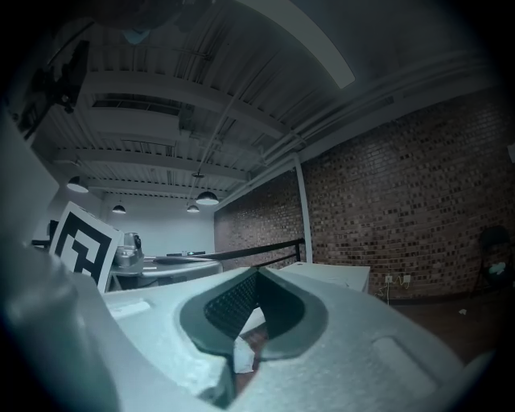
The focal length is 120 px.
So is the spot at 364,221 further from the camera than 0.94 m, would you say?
Yes

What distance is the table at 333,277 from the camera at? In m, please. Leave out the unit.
0.79

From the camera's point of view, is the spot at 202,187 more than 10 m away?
No

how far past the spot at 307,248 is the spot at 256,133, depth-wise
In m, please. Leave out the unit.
0.29

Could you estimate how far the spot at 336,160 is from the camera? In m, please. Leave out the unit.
1.63

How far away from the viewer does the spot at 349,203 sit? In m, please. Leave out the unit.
1.47

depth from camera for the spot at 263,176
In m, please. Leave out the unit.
3.02

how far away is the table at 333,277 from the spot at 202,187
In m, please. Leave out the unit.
4.73

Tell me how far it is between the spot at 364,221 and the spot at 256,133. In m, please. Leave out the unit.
2.27

